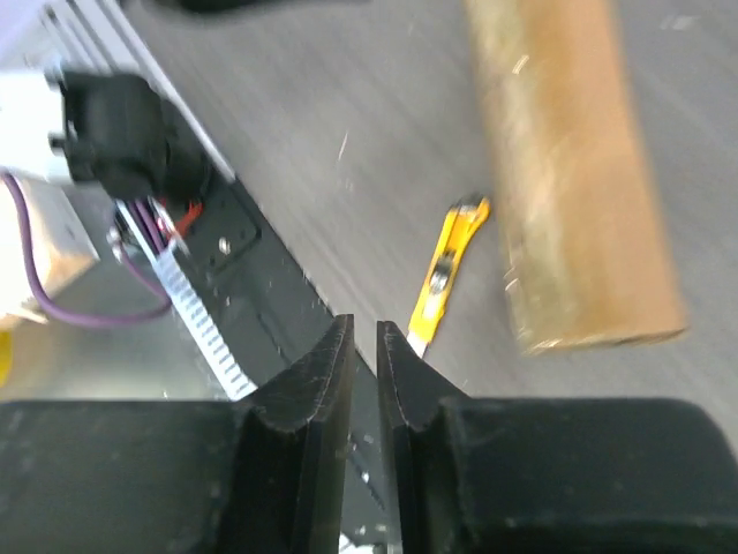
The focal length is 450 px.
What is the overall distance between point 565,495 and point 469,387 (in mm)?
356

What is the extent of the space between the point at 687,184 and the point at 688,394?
160 millimetres

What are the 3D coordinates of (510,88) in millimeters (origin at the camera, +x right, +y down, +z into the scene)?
(64, -86, 206)

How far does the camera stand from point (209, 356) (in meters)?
0.435

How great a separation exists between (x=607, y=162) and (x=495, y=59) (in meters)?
0.071

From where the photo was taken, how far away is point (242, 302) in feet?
1.412

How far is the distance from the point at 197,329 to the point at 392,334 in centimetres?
36.0

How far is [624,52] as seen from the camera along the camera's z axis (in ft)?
1.209

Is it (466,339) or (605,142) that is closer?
(605,142)

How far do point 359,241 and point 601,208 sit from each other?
247mm

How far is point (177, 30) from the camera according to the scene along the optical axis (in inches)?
19.28

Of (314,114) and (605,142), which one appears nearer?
(605,142)

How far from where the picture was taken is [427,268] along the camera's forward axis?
39.1cm

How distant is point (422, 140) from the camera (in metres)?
0.405

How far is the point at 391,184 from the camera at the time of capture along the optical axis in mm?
408

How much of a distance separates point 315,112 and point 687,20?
321mm

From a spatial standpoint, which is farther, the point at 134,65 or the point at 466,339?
the point at 134,65

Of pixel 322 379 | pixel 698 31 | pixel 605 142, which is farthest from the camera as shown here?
pixel 698 31

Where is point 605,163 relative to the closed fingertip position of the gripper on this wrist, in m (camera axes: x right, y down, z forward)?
(0.102, -0.066, 0.039)

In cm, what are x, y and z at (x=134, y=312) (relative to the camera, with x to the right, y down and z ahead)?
(-24.4, 3.7, 46.3)

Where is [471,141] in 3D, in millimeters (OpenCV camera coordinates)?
(88, -118, 393)

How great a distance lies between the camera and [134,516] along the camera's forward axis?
0.096 ft

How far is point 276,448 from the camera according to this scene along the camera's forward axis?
0.149 feet

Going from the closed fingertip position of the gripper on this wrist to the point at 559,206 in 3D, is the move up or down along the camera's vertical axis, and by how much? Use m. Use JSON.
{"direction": "up", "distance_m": 0.048}

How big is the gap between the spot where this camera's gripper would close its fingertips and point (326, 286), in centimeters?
26.6

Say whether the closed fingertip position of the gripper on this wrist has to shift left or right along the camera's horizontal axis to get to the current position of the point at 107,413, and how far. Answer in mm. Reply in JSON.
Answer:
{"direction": "left", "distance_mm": 17}

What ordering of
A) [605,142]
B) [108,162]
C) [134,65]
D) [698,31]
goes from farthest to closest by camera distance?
[134,65] > [698,31] > [108,162] > [605,142]
